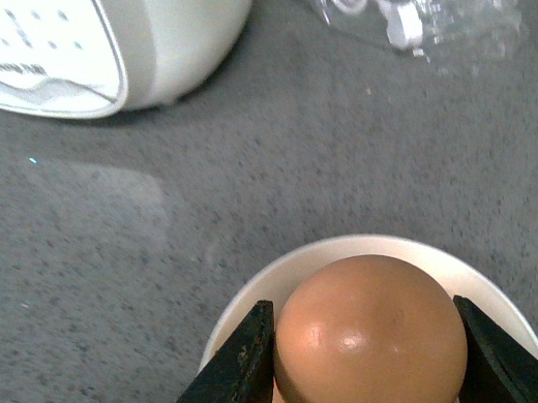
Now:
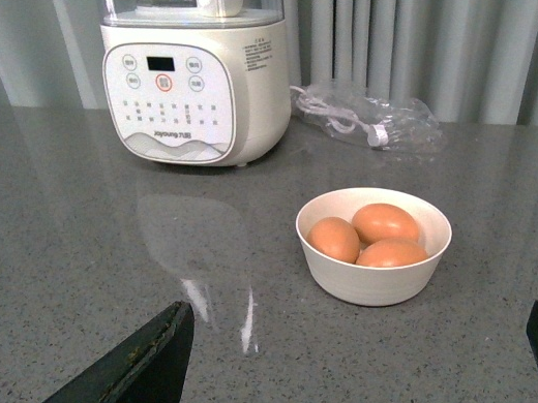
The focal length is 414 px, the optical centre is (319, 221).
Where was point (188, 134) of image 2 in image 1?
[39, 68]
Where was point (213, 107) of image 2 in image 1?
[63, 17]
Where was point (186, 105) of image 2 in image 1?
[9, 12]
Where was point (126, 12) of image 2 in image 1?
out of view
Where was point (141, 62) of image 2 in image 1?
out of view
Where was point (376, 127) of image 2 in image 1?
[402, 12]
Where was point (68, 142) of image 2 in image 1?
out of view
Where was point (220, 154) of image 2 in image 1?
[110, 102]
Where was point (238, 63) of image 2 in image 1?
out of view
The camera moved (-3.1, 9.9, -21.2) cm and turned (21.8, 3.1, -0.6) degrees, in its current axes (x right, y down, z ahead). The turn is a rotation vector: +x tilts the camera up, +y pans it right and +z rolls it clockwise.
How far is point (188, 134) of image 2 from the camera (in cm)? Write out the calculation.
Match in image 1: (39, 68)
Lens distortion: small
With the camera's turn undone = (39, 68) rotated by (-21.8, -3.1, 0.6) degrees = (26, 227)
Parallax in x = 26 - 188 = -162 px
Pixels from centre = 26 - 319 = -293 px
Depth = (focal length * move right - pixels from centre * move ahead) / parallax = (414 * (-3.1) - (-293) * (-21.2)) / (-162) = (-1283.4 - 6211.6) / (-162) = -7495 / (-162) = 46.3 cm
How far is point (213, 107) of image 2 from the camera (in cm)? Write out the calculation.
Match in image 1: (63, 17)
Lens distortion: small
With the camera's turn undone = (63, 17) rotated by (-21.8, -3.1, 0.6) degrees = (61, 183)
Parallax in x = 61 - 213 = -152 px
Pixels from centre = 61 - 319 = -258 px
Depth = (focal length * move right - pixels from centre * move ahead) / parallax = (414 * (-3.1) - (-258) * (-21.2)) / (-152) = (-1283.4 - 5469.6) / (-152) = -6753 / (-152) = 44.4 cm
